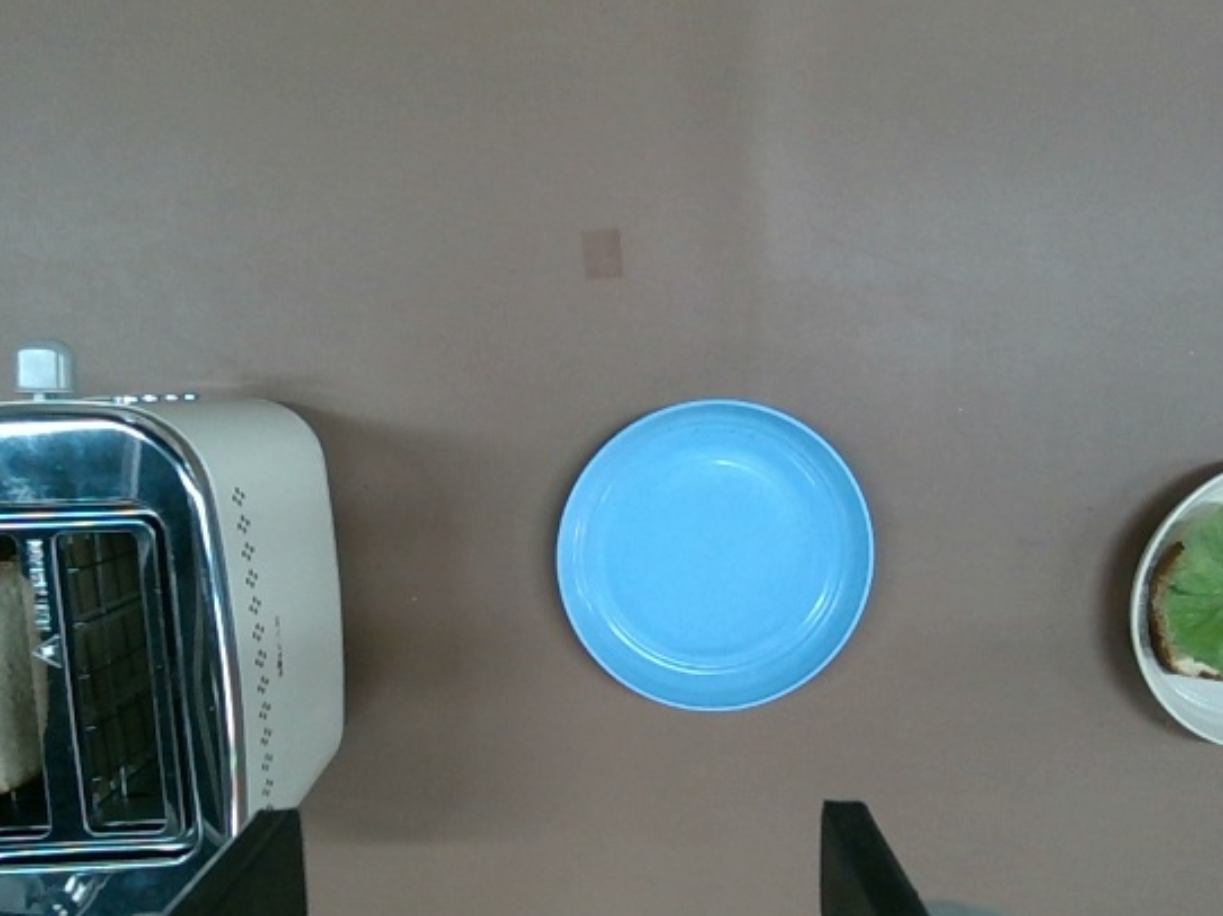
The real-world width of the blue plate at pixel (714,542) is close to 0.196 meters.
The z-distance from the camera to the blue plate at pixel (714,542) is 0.558 meters.
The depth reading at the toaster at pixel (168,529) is 0.374 meters.
